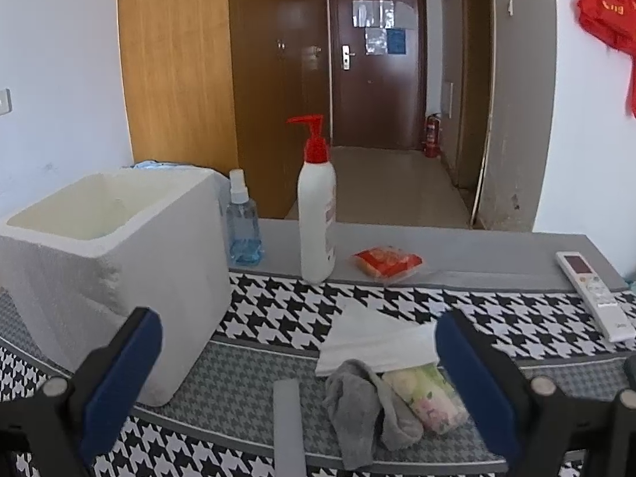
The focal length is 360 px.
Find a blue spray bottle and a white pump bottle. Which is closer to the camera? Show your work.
Blue spray bottle: at (244, 229), depth ≈ 46.7 cm
White pump bottle: at (315, 216), depth ≈ 40.0 cm
Depths: 40.0 < 46.7
Closer to the camera: white pump bottle
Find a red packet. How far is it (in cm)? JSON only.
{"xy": [388, 260], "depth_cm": 43.3}
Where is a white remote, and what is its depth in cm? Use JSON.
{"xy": [593, 293], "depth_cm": 32.4}
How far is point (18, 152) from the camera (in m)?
0.98
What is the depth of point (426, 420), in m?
0.23
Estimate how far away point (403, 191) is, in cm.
268.8
